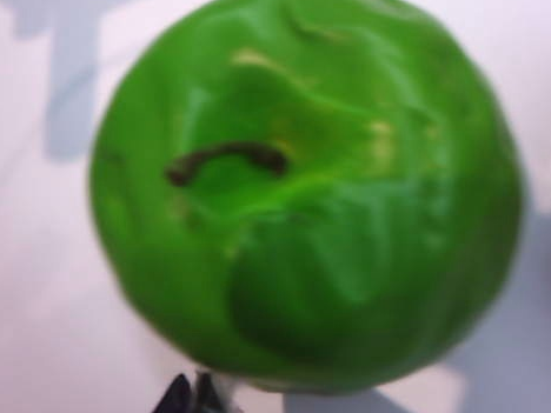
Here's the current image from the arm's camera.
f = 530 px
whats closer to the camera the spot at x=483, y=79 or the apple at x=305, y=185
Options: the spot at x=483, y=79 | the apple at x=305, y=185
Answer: the apple at x=305, y=185
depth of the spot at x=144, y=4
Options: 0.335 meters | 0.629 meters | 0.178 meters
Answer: 0.178 meters
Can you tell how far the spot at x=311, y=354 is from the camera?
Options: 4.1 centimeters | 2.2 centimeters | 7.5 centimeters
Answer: 7.5 centimeters
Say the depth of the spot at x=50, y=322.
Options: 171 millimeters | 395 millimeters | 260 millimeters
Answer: 171 millimeters
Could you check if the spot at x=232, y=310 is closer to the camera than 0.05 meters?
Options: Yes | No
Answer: No
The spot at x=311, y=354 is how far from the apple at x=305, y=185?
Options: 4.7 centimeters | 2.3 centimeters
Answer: 2.3 centimeters
